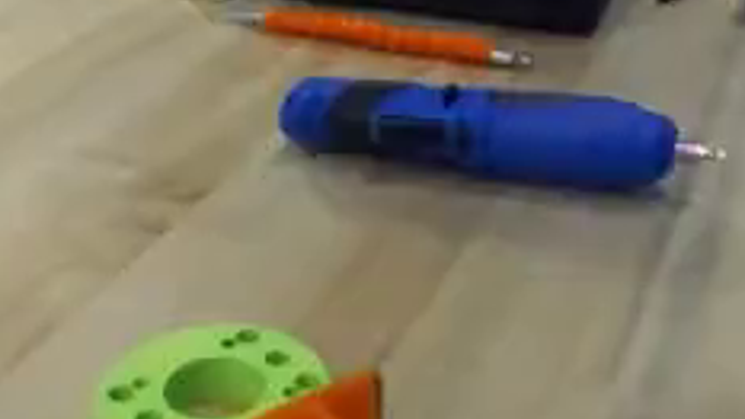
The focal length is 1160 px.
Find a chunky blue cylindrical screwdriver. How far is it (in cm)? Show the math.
Position in the image: (471, 132)
Edges: (279, 107), (701, 156)
Size in pixels = sqrt((701 - 279)^2 + (156 - 107)^2) = 425 px
Physical size: about 22.9 cm
Depth = focal length * physical size / size in pixels = 1160 * 22.9 / 425 = 62.5 cm
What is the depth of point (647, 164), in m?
0.577
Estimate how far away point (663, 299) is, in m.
0.526
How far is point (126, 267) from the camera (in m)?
0.540
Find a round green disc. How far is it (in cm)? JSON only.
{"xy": [209, 395], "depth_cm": 45.4}
